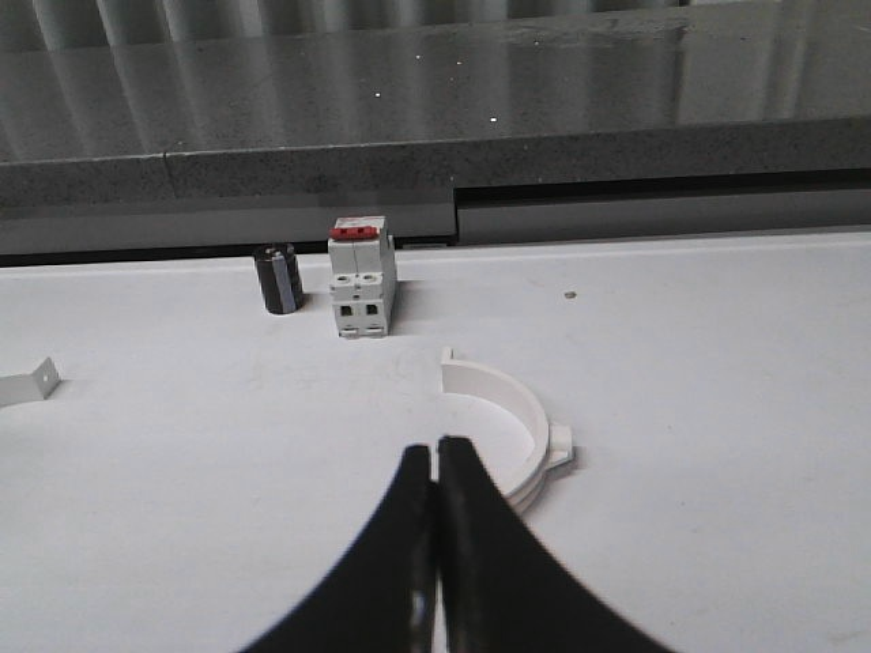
| the dark cylinder at (x=276, y=265) maximum length | 5.2 centimeters |
